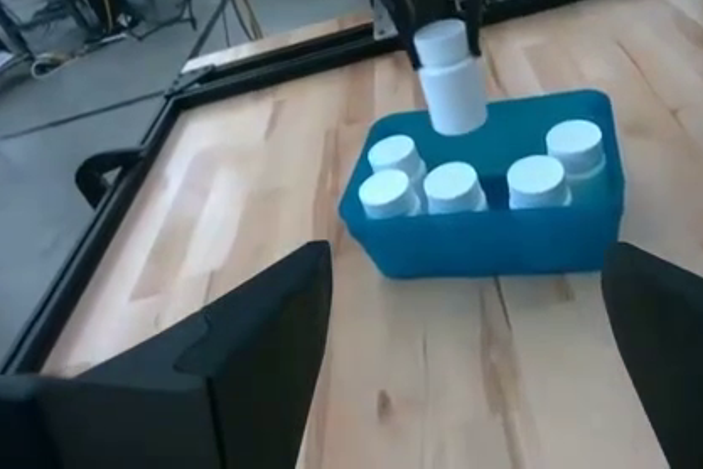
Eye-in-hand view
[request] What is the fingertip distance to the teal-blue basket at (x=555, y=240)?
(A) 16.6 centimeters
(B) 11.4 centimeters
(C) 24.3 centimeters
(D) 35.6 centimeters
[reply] C
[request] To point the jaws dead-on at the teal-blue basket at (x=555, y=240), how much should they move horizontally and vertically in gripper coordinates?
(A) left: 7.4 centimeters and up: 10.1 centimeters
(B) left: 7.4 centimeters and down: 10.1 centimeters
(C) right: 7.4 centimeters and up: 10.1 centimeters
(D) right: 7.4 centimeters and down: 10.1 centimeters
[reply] D
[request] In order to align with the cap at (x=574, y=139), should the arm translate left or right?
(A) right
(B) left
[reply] A
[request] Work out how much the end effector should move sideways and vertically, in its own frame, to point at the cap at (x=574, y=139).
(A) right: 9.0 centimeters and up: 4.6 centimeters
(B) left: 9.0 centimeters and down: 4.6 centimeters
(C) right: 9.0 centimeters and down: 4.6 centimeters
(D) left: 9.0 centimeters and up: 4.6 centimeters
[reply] C
